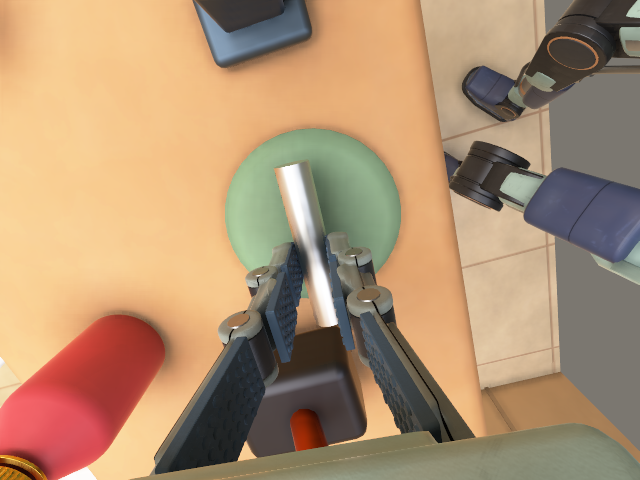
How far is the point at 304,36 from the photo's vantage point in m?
0.178

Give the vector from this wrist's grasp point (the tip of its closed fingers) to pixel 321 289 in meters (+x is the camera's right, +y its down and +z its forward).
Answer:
(0.004, 0.013, 0.018)

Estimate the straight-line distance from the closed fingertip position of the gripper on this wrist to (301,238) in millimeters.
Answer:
20

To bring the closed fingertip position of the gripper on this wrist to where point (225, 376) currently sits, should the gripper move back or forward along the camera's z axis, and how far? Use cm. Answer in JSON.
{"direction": "back", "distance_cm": 7.9}

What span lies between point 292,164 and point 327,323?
98 mm

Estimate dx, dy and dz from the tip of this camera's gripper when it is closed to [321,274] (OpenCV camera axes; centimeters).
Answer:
(0.4, 0.3, 1.5)

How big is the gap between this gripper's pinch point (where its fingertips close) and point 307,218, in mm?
29

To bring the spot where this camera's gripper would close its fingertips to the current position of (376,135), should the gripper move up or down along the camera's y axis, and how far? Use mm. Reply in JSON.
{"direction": "up", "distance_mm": 85}

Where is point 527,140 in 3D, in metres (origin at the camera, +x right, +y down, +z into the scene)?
(0.642, -0.308, 0.977)

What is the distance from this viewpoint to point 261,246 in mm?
219

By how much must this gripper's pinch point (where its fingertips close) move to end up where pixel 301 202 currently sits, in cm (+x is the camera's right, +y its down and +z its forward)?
(-0.7, -3.7, 0.0)

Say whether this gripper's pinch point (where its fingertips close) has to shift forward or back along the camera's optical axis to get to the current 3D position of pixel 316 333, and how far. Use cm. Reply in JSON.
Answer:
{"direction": "forward", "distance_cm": 7.3}

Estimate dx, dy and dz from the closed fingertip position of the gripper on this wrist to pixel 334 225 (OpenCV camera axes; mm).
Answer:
(13, -27, 45)

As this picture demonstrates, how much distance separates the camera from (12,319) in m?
0.250

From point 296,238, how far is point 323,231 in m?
0.016

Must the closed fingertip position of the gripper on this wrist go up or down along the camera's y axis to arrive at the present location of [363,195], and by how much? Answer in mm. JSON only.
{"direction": "up", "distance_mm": 46}

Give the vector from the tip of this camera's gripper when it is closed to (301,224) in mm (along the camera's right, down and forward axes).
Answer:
(-7, -25, 4)

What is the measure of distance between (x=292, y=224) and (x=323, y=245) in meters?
0.022

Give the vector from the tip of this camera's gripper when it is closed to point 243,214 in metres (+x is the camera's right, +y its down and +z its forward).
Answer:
(-0.048, -0.034, 0.042)

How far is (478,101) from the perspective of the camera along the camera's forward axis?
36.12 inches
